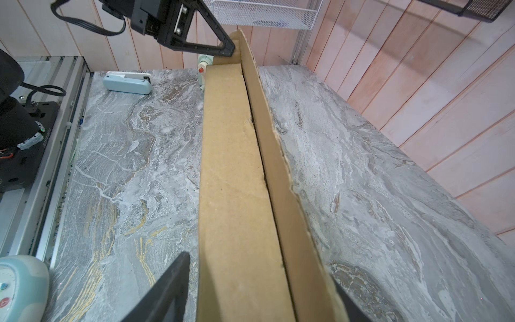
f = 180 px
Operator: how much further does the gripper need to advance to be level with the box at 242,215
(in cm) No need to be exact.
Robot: Around 2 cm to go.
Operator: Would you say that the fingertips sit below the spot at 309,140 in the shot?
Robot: Yes.
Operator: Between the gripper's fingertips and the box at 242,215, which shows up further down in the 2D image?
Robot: In the 2D image, the gripper's fingertips appear further down.
